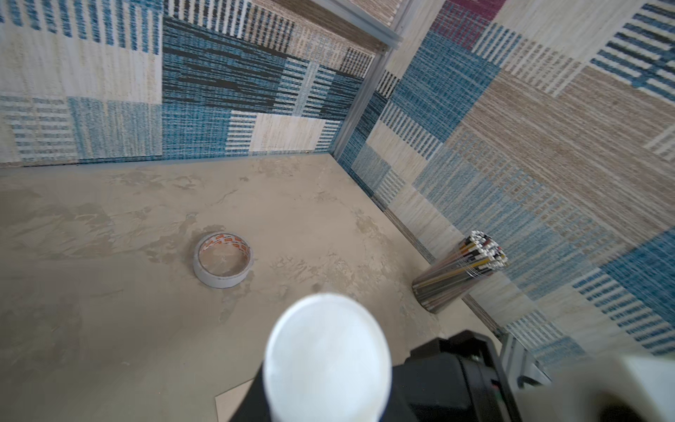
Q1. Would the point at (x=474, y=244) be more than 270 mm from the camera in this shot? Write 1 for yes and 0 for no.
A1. 1

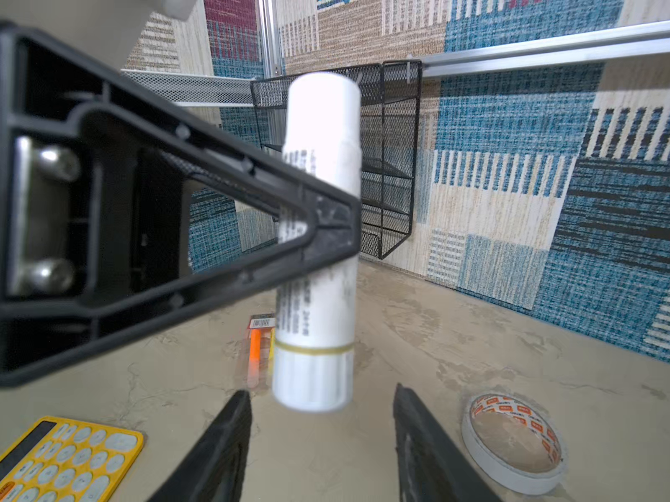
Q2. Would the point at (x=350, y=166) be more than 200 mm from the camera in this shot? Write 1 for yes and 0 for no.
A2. 0

